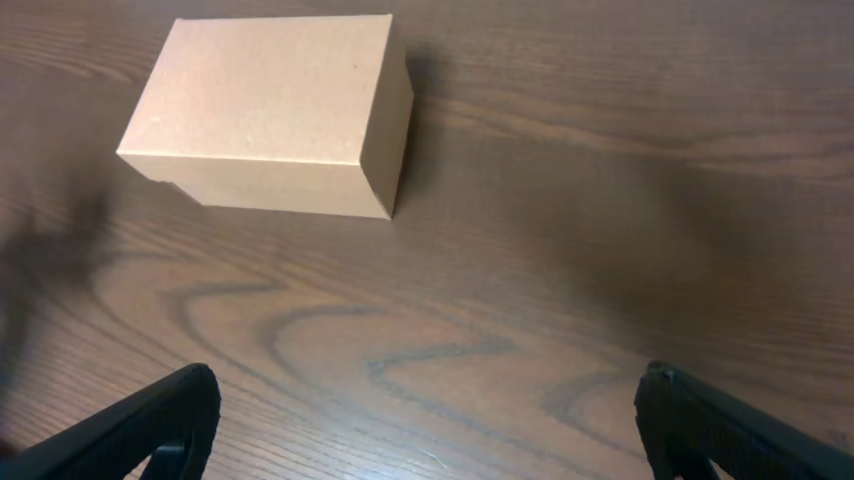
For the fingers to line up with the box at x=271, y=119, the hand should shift 11.0 cm left.
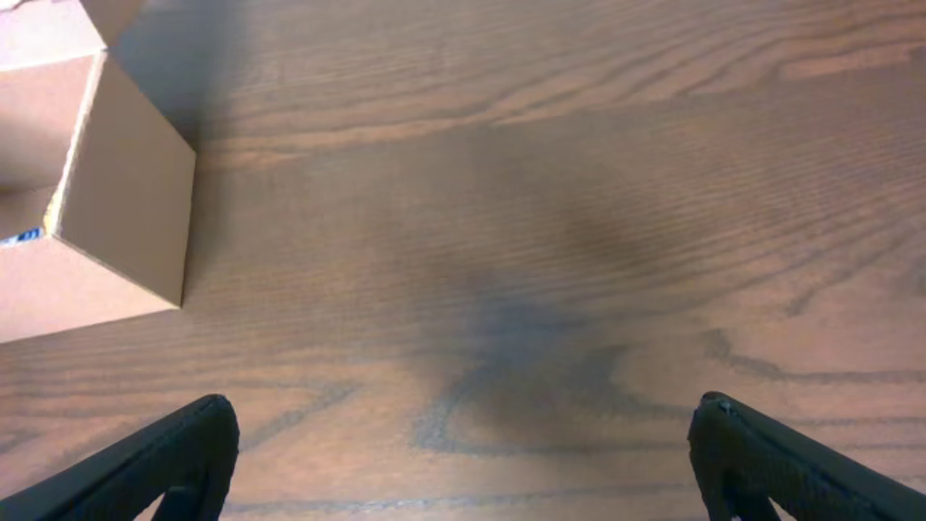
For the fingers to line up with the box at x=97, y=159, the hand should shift 19.9 cm left.
